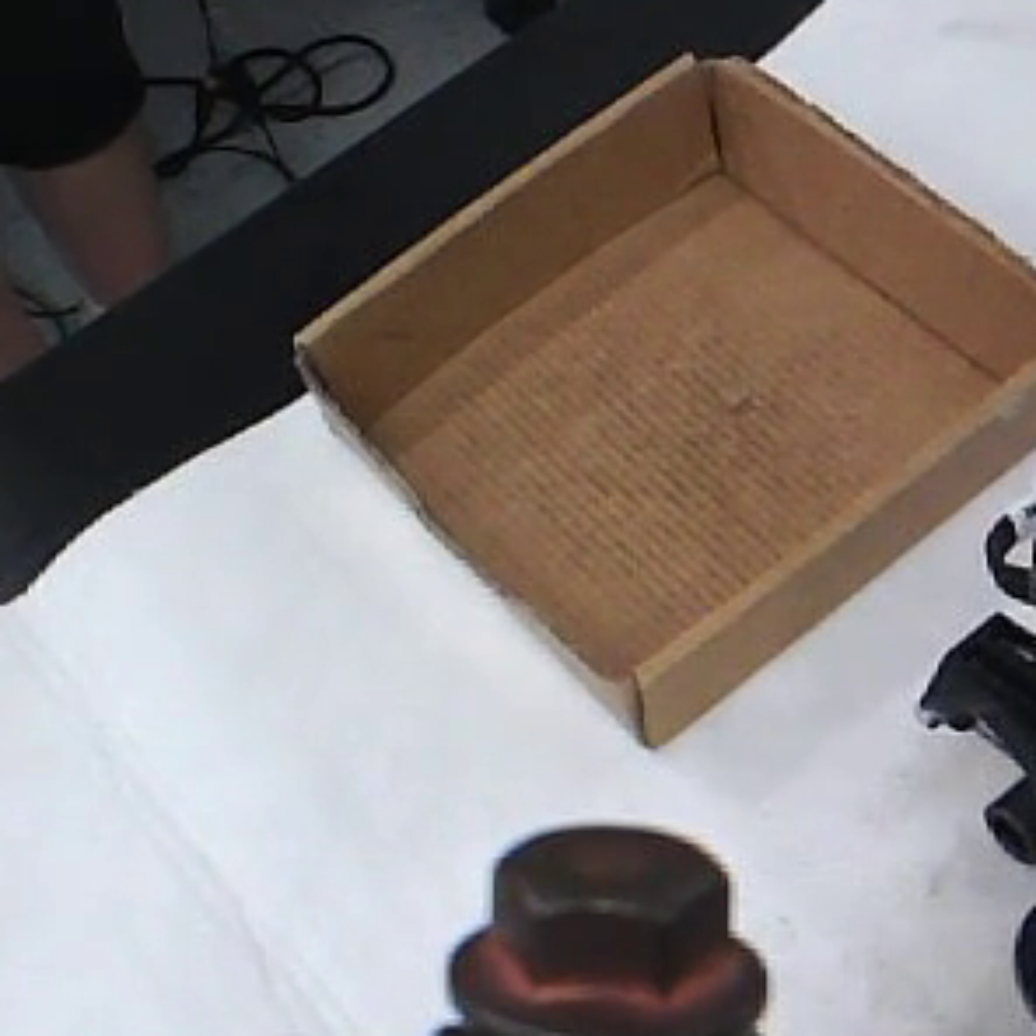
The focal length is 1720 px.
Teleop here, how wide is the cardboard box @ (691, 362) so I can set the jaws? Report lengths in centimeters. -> 16.3 cm
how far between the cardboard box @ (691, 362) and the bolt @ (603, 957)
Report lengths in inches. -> 16.5 in
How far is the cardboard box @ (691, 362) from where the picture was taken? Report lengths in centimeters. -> 50.7 cm
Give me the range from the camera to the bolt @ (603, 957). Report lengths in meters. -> 0.104 m
